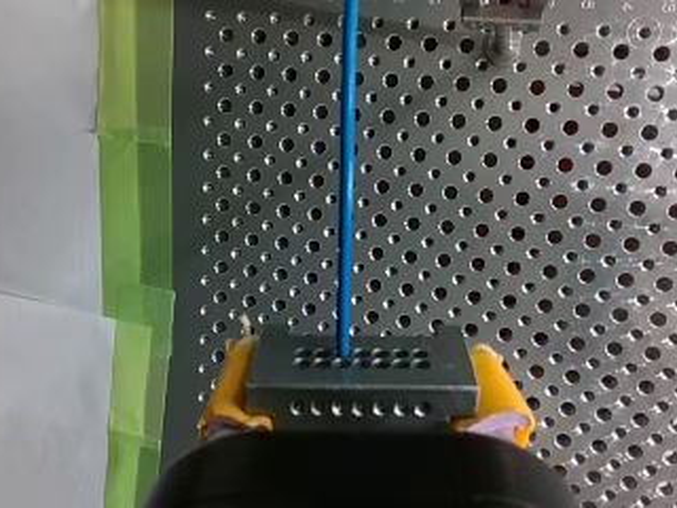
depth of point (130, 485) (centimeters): 45.4
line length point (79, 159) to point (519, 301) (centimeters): 29.2
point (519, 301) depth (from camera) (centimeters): 36.8
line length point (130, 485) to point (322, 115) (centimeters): 29.3
